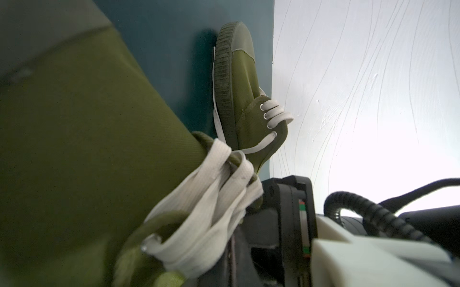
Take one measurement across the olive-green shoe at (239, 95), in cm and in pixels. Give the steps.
Physical size ~ 14.8 cm
Edge pixels: (214, 47), (270, 156)
Size in pixels = sqrt((270 - 214)**2 + (156 - 47)**2) = 123 px
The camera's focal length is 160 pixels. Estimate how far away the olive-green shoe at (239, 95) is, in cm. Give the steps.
Depth = focal length * physical size / size in pixels = 160 * 14.8 / 123 = 19.3 cm
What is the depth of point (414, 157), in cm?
48.2
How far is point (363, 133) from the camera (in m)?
0.522
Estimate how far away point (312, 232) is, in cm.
9.9
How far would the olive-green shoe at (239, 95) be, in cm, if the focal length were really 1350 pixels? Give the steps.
Depth = focal length * physical size / size in pixels = 1350 * 14.8 / 123 = 162.4 cm
